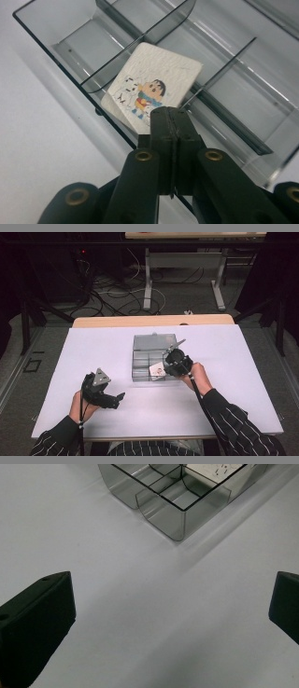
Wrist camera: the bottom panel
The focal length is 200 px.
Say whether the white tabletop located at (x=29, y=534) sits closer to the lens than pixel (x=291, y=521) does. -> No.
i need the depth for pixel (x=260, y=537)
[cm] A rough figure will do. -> 18 cm.
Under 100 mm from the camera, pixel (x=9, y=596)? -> No.
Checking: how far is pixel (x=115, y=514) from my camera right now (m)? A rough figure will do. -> 0.22 m.
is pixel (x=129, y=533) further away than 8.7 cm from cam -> Yes.
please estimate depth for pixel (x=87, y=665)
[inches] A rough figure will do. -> 6 in.
